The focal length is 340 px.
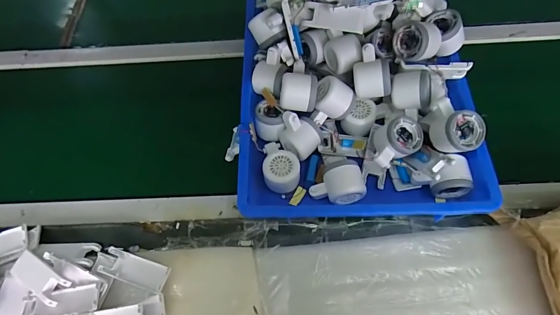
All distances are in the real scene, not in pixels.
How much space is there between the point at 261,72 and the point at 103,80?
369mm

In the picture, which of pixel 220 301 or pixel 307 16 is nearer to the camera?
pixel 220 301

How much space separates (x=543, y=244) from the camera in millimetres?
446

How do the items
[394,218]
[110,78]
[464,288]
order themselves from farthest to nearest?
[110,78] → [394,218] → [464,288]

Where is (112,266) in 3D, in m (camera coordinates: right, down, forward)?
(-0.246, 0.160, 0.501)

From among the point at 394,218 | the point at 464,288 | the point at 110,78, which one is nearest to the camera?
the point at 464,288

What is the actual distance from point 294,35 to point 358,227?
0.333m

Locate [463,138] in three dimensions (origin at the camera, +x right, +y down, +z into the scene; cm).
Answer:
(26.3, -2.8, 48.9)

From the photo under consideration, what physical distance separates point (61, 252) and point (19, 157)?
28.8 cm

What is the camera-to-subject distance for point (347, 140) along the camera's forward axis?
568 mm

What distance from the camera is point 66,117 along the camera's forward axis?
2.318 feet

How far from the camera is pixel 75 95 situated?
0.709 metres

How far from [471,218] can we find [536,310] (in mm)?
138

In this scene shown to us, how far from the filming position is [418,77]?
51.9 centimetres

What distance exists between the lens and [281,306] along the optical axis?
0.483 metres

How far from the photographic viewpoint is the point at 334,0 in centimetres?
55.1

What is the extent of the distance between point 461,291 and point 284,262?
0.249 metres

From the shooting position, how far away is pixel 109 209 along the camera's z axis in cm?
57.5

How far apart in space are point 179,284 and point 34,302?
19.7 centimetres

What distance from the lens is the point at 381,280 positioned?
0.490 meters

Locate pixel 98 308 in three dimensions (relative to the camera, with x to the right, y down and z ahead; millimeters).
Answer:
(-254, 211, 478)

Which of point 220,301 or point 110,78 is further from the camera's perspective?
point 110,78

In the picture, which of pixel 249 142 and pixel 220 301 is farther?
pixel 249 142
